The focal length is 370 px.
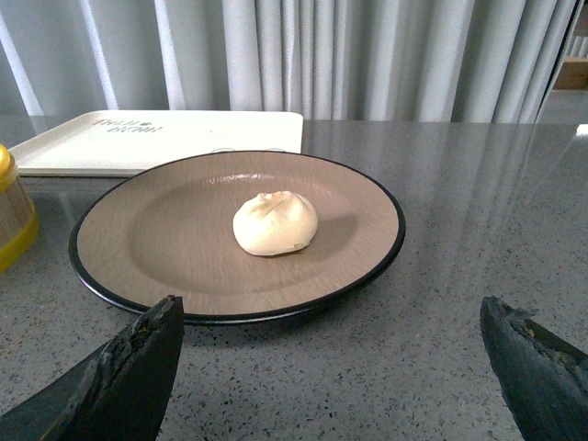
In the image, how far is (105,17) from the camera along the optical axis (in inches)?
23.07

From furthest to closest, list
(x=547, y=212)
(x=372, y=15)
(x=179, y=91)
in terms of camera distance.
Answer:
(x=179, y=91), (x=372, y=15), (x=547, y=212)

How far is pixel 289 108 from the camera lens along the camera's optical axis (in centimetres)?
64.0

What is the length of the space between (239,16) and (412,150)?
0.336 meters

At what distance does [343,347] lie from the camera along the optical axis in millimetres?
211

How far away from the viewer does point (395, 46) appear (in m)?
0.587

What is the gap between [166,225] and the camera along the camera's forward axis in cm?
27.9

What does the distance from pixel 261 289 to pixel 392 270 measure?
0.349ft

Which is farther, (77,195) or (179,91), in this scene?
(179,91)

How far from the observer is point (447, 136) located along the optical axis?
1.886ft

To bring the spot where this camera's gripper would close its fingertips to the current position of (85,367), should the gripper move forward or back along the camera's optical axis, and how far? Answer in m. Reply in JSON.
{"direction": "back", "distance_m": 0.030}

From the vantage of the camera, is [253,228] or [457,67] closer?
[253,228]

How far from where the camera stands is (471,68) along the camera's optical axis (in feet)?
2.022

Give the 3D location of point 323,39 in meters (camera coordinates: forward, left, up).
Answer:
(0.575, -0.047, 0.294)

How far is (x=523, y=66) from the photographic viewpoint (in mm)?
581

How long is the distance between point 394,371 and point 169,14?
0.604 m

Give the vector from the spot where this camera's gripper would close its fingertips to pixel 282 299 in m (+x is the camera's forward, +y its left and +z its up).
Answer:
(0.088, 0.014, -0.016)

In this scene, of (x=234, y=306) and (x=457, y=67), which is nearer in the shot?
(x=234, y=306)

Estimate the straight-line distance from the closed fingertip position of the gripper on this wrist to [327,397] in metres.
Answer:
0.107

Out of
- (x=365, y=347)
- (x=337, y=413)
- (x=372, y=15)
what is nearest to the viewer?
(x=337, y=413)

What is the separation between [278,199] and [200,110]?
1.585ft

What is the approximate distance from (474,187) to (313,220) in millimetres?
248

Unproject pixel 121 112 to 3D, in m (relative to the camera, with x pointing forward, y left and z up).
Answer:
(0.645, 0.306, 0.199)

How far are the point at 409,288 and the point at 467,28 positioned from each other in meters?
0.503

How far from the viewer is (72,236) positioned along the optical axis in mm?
226

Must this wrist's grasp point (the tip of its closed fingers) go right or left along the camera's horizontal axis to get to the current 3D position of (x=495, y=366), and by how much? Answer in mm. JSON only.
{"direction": "right", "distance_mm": 44}

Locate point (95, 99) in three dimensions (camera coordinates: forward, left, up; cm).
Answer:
(68.9, 37.8, 23.8)
